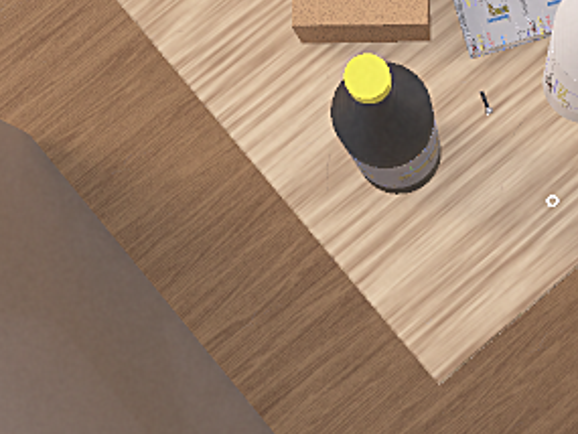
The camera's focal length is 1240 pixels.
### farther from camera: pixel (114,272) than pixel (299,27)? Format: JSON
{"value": true}

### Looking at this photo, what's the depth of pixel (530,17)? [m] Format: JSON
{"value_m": 1.086}

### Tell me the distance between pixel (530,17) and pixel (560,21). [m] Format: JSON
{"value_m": 0.186}

